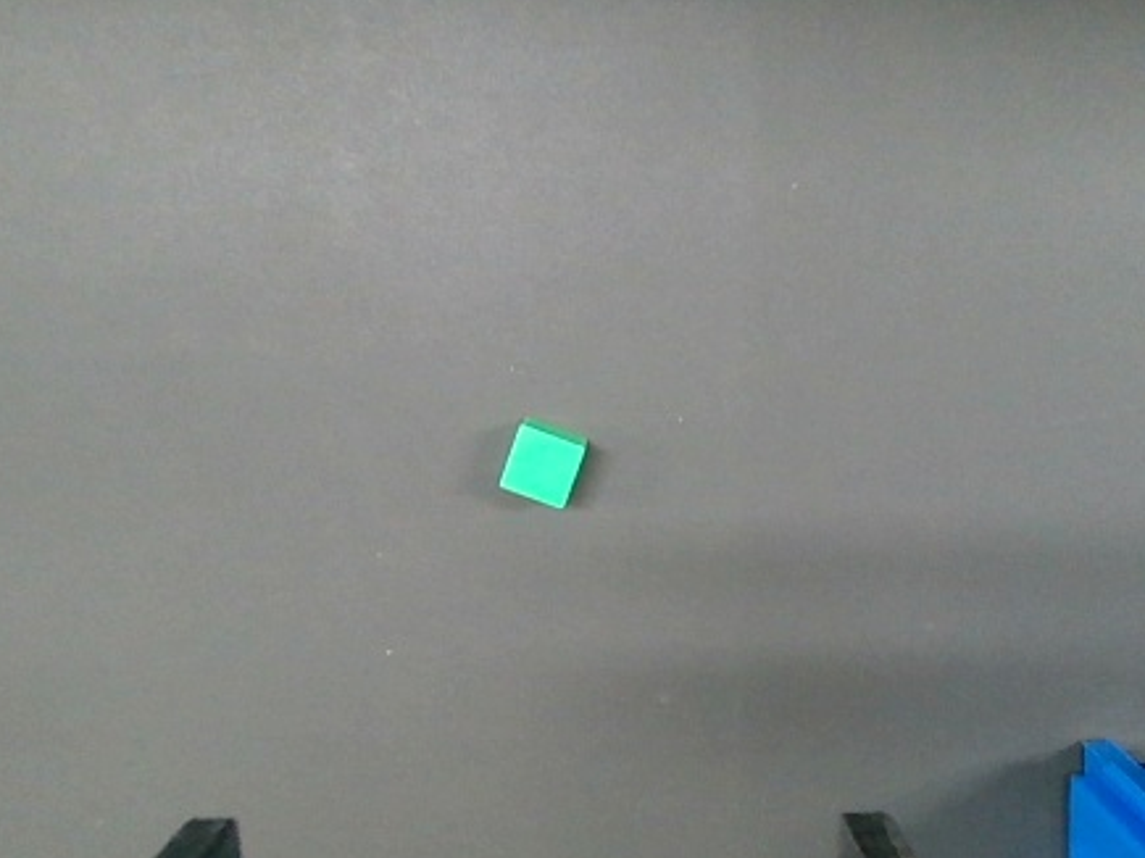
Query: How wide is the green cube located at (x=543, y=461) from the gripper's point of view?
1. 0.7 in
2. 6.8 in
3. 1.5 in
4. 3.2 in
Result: 3
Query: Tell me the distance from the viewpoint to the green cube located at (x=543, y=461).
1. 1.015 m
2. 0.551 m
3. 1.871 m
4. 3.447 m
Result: 2
